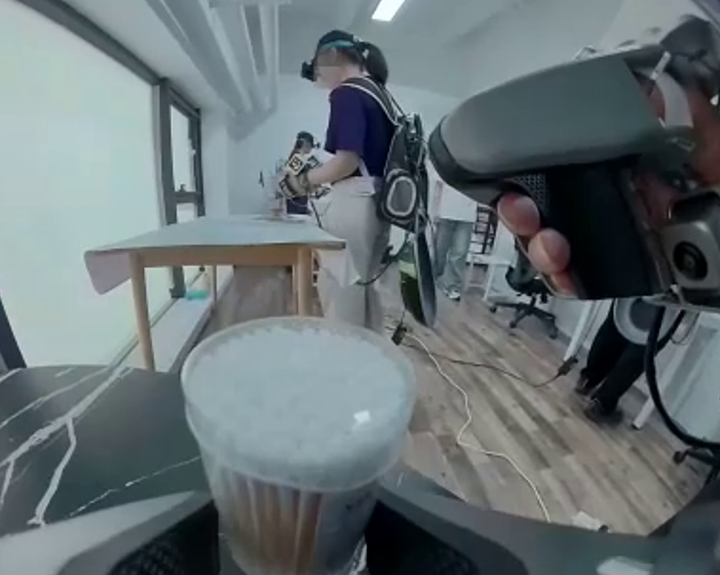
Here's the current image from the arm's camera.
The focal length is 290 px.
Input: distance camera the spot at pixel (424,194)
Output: Close to 1127 millimeters.
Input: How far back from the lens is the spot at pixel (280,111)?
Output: Looks like 3483 millimeters.
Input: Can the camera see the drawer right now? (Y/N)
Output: N.
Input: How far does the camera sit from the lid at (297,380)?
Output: The camera is 60 millimeters from the lid at (297,380).
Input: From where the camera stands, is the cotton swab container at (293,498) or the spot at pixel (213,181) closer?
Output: The cotton swab container at (293,498) is nearer the lens.
